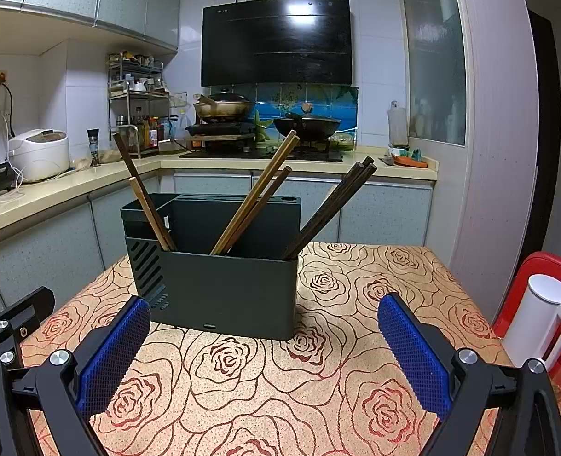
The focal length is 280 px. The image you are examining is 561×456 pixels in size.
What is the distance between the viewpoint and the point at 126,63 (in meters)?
1.14

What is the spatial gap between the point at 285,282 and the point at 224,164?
36.42 inches

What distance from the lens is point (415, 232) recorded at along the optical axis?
1.10 m

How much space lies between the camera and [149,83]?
4.425 ft

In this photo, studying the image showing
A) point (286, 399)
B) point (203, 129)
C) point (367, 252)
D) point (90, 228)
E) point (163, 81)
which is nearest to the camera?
point (286, 399)

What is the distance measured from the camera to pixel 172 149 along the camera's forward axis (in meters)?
1.42

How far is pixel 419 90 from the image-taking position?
3.903 feet

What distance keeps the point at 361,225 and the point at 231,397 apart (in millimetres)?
975

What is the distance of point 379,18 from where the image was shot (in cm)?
123.8

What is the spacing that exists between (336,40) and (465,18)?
821mm

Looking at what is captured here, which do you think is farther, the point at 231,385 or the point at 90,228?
the point at 90,228

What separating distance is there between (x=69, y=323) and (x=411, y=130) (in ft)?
5.34

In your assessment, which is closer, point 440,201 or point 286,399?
point 286,399

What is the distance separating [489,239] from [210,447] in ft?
3.23

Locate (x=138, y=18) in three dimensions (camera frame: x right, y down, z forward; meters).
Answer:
(-0.725, -1.097, 1.038)

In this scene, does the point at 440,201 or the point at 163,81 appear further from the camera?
the point at 163,81

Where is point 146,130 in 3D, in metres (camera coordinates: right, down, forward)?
(-0.733, -0.535, 1.367)

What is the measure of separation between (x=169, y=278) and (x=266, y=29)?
148.3cm

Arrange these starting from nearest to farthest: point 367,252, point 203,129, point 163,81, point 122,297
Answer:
1. point 122,297
2. point 367,252
3. point 203,129
4. point 163,81

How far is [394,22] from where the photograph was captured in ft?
4.04

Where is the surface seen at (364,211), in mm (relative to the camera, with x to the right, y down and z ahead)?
(338, -65, 1104)

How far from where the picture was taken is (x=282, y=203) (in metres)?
0.32

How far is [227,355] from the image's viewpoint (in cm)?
30.6
